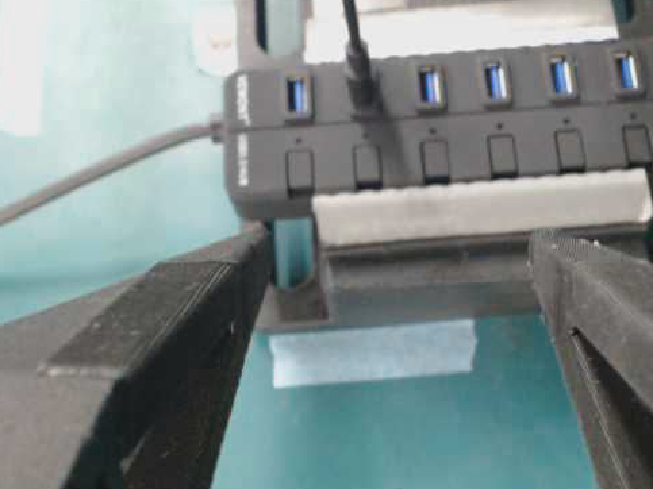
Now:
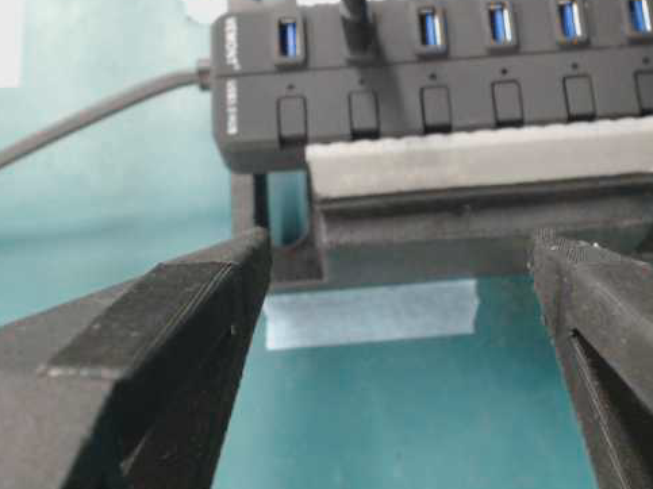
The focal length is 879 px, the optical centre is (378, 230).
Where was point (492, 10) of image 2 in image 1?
[488, 68]
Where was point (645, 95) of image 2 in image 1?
[632, 148]
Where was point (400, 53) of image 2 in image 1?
[402, 109]
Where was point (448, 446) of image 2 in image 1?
[448, 481]
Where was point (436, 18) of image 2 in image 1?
[435, 75]
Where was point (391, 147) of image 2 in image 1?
[393, 198]
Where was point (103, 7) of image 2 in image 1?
[119, 59]
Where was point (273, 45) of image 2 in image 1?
[282, 101]
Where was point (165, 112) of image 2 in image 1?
[178, 160]
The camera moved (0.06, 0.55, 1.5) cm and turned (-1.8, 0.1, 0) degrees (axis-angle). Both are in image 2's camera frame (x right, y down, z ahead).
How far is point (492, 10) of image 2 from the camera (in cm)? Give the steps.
In image 1: (488, 68)
Lens distortion: small
Without the rotation = (488, 68) rotated by (1.8, -0.1, 0) degrees = (487, 39)
Shift in y = 39 − 10 = 29 px
Pixels from centre = 39 − 230 = -191 px
Depth = (focal length × move down − pixels from centre × move ahead) ÷ shift = (879 × 0.55 − (-191) × 1.5) ÷ 29 = (483.45 − (-286.5)) ÷ 29 = 769.95 ÷ 29 = 26.6 cm
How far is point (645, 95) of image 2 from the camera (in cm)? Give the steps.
In image 1: (632, 148)
Lens distortion: small
Without the rotation = (632, 148) rotated by (1.8, -0.1, 0) degrees = (631, 120)
Shift in y = 120 − 95 = 25 px
Pixels from centre = 120 − 230 = -110 px
Depth = (focal length × move down − pixels from centre × move ahead) ÷ shift = (879 × 0.55 − (-110) × 1.5) ÷ 25 = (483.45 − (-165)) ÷ 25 = 648.45 ÷ 25 = 25.9 cm
